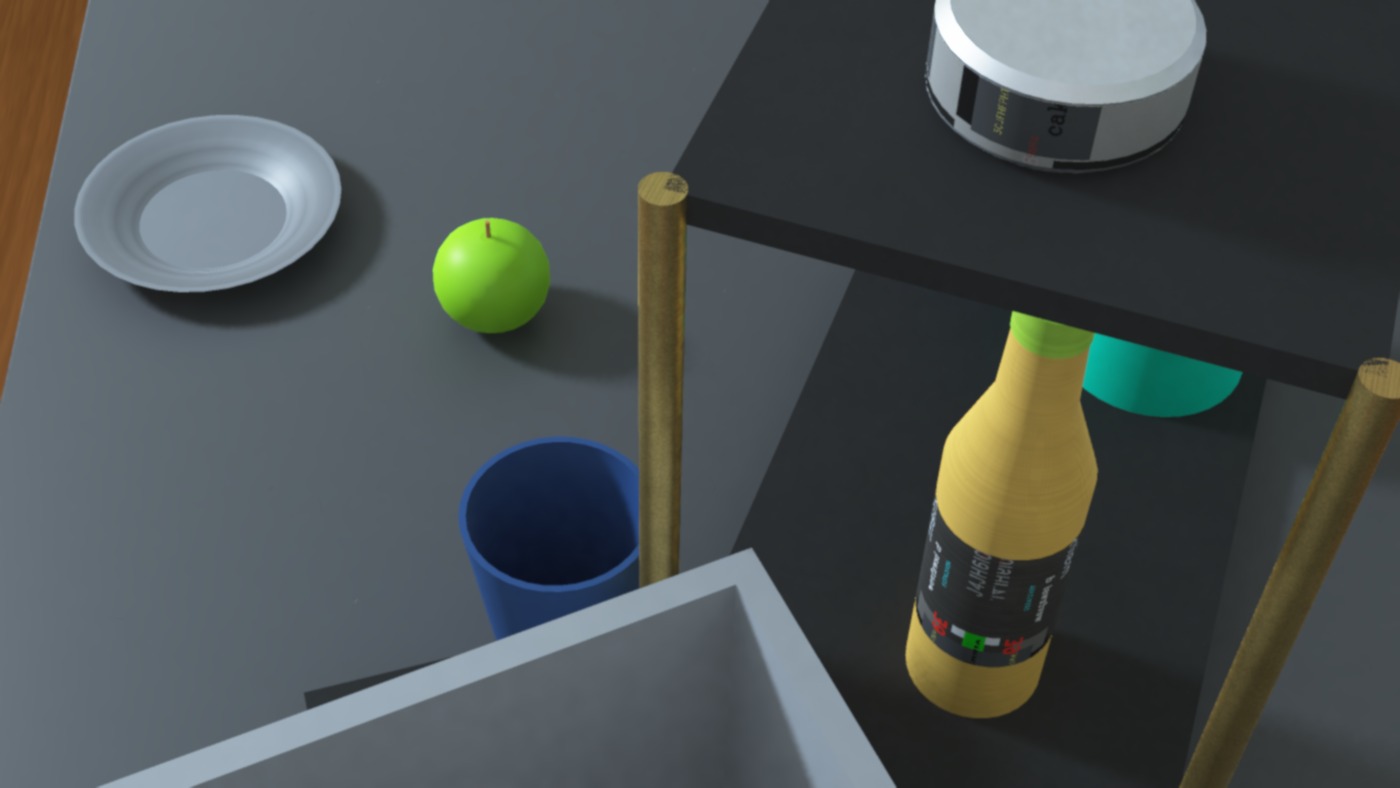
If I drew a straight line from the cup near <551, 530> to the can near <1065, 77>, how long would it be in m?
~0.353 metres

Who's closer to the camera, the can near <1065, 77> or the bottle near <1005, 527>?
The can

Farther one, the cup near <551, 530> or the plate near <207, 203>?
The plate

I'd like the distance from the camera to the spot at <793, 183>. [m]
~0.570 metres

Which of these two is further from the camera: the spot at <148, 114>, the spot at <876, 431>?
The spot at <148, 114>

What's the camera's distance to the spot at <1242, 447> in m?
~0.906 metres

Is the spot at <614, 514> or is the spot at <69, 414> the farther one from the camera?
The spot at <69, 414>

